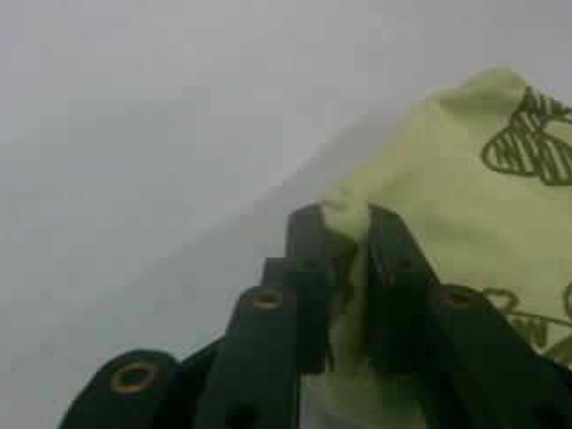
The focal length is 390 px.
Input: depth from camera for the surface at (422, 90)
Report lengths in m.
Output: 0.186 metres, roughly.
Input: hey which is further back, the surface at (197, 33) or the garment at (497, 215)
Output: The surface at (197, 33), it's more distant.
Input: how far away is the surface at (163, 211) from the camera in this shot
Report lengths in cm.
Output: It's about 12.8 centimetres away.
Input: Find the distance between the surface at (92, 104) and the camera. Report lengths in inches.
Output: 5.7 inches.
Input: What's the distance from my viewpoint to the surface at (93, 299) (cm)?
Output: Depth: 11.0 centimetres.
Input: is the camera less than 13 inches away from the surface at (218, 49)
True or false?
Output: True.
